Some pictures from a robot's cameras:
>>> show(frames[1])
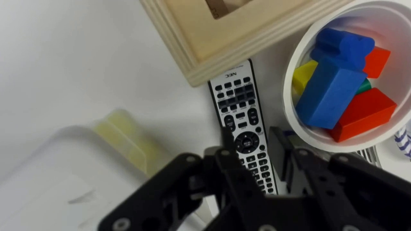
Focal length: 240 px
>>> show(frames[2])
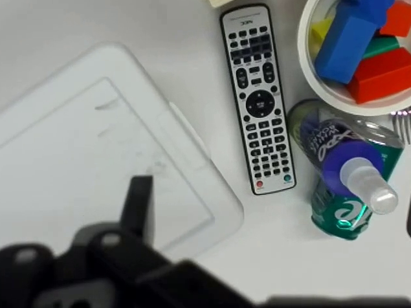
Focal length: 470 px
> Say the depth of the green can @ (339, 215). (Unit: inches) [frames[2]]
21.0
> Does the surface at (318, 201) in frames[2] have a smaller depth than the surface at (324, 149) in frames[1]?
No.
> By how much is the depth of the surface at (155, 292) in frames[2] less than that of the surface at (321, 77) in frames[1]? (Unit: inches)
5.4
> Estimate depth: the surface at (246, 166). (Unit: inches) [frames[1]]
11.9
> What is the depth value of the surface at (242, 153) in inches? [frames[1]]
11.6
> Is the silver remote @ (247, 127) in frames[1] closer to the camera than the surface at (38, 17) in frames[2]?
Yes.
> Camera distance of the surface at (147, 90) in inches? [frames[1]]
10.4
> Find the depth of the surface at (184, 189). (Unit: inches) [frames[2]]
15.4
